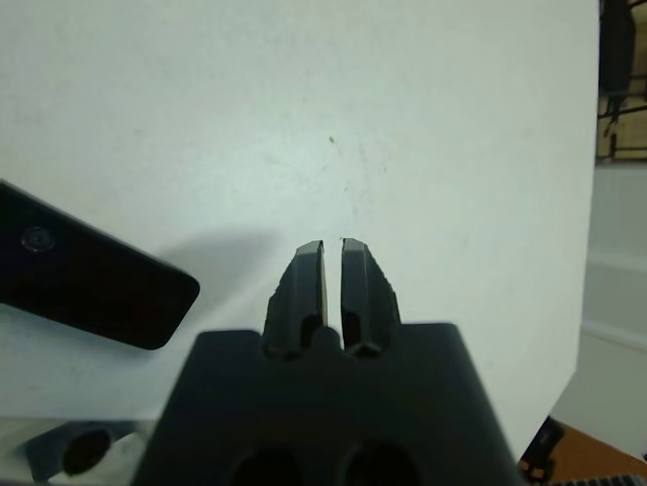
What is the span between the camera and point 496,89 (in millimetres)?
226

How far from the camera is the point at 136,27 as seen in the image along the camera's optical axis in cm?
9.6

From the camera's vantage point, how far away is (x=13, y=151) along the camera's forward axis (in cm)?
8.4

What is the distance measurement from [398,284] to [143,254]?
0.146 meters

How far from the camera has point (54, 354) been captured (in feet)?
0.326

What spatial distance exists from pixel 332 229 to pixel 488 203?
0.528 feet

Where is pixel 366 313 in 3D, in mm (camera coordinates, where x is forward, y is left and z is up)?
(75, -8, -13)

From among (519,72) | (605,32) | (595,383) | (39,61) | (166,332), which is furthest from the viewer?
(595,383)

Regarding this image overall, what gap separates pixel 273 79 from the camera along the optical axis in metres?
0.126

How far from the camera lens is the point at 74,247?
0.095 meters

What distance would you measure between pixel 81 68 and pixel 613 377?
10.213 ft

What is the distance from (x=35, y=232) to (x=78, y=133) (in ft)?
0.108

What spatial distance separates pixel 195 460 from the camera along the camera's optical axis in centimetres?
4.3

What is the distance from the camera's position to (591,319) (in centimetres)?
245.1

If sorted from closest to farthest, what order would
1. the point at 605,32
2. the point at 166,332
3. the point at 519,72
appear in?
the point at 166,332, the point at 519,72, the point at 605,32

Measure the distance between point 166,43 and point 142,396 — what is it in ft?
0.429

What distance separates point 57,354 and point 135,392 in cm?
3.1

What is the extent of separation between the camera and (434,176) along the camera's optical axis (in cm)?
20.0

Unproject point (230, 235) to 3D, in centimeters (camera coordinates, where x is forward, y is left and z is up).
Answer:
(12.7, 4.4, 1.0)

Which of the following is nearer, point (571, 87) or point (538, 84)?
point (538, 84)

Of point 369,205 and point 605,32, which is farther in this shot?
point 605,32

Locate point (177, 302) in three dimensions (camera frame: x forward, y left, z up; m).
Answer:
(0.117, 0.061, -0.016)
